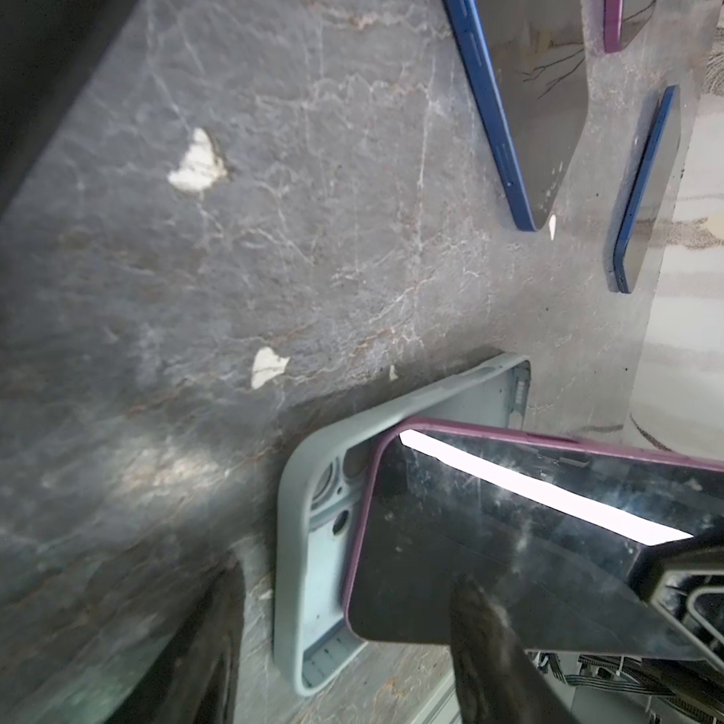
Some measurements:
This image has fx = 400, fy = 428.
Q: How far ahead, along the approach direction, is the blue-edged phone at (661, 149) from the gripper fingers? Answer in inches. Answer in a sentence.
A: Moving straight along its axis, the tool tip reaches the level of the blue-edged phone at (661, 149) after 11.6 inches.
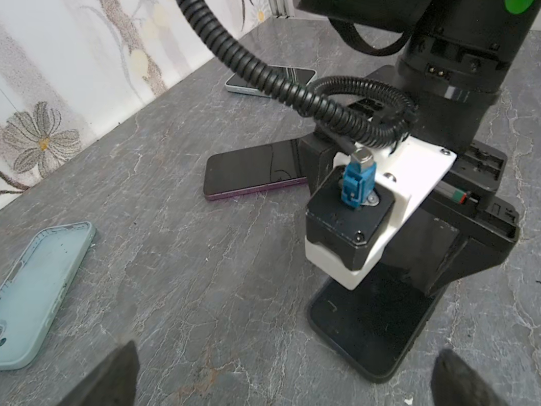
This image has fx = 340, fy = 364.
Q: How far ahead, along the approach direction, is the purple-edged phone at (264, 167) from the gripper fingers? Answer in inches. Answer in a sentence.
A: Moving straight along its axis, the tool tip reaches the level of the purple-edged phone at (264, 167) after 11.9 inches.
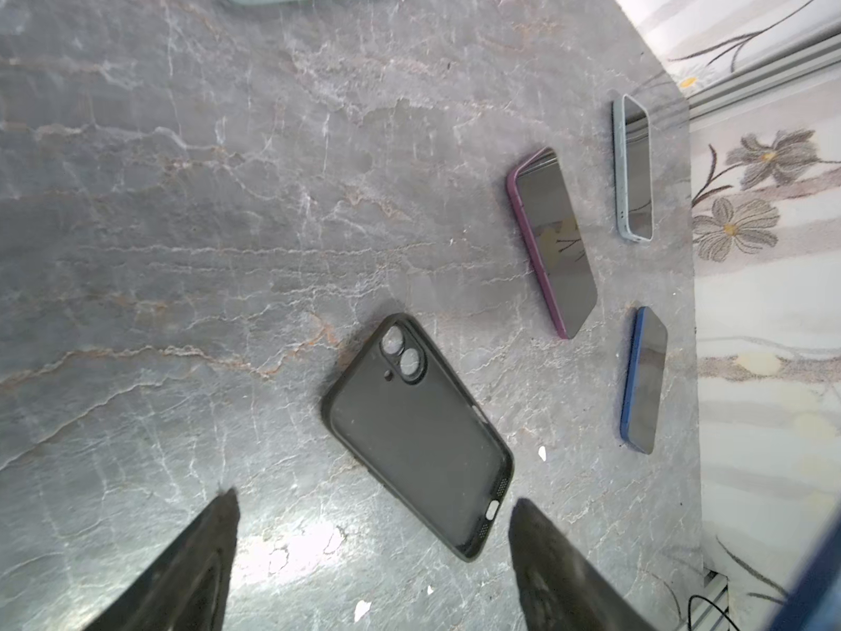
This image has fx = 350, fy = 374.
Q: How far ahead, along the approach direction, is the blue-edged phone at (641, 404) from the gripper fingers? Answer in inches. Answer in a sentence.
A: Moving straight along its axis, the tool tip reaches the level of the blue-edged phone at (641, 404) after 9.3 inches.
